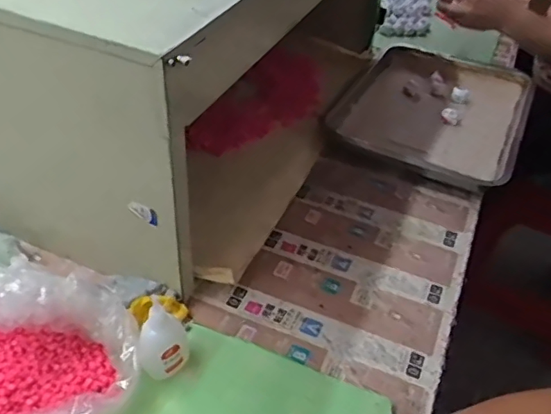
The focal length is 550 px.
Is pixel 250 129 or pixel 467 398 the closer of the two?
pixel 250 129

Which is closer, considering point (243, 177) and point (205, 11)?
point (205, 11)

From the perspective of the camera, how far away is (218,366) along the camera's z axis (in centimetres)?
50.7

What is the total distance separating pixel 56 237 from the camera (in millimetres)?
585

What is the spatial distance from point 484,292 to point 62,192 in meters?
1.007

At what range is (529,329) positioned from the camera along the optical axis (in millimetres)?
1272

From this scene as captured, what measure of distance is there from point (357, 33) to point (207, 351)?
1.781 ft

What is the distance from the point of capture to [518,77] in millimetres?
775

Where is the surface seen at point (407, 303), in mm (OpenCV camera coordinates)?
(135, 99, 563)

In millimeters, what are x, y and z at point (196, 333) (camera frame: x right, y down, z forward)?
(-78, 123, 535)

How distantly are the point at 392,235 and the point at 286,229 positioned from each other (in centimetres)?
12.2

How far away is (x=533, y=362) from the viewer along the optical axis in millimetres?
1280

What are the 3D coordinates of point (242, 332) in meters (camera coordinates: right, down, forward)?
(-0.033, 0.124, 0.542)

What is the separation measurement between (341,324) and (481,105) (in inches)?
16.46

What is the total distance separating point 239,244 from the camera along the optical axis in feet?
1.993

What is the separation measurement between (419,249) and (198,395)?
28.9 centimetres

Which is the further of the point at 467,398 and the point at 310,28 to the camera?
the point at 467,398

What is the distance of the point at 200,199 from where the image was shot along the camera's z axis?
66.9cm

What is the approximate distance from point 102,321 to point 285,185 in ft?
0.965

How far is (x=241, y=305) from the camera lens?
56.5 centimetres

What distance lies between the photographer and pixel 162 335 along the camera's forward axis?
475mm

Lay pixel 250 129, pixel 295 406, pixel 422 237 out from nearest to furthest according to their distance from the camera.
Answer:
pixel 295 406 → pixel 422 237 → pixel 250 129

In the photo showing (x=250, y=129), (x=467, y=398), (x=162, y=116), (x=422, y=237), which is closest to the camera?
(x=162, y=116)
